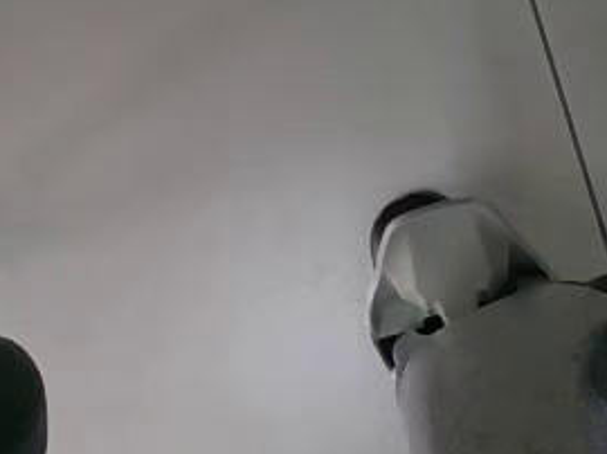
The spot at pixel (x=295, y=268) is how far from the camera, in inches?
23.4
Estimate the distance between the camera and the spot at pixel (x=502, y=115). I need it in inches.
22.3
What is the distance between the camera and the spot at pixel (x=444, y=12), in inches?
22.3
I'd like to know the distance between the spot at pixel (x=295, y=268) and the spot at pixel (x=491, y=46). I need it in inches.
7.2
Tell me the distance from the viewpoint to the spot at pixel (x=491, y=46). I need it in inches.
22.2
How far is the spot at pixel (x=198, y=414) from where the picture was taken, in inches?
24.2
